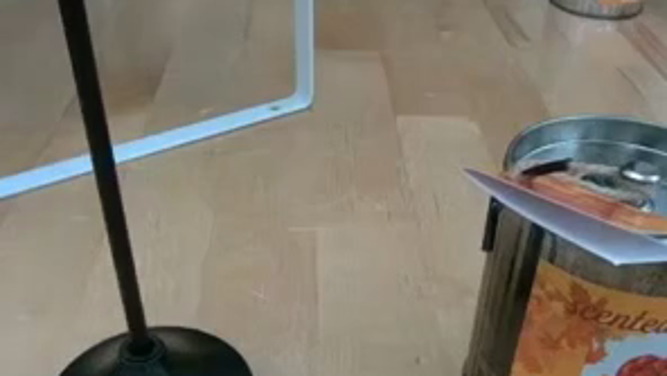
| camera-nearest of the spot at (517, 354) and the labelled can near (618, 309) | The labelled can near (618, 309) |
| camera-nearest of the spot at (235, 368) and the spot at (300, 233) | The spot at (235, 368) |
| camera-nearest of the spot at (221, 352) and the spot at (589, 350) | The spot at (589, 350) |
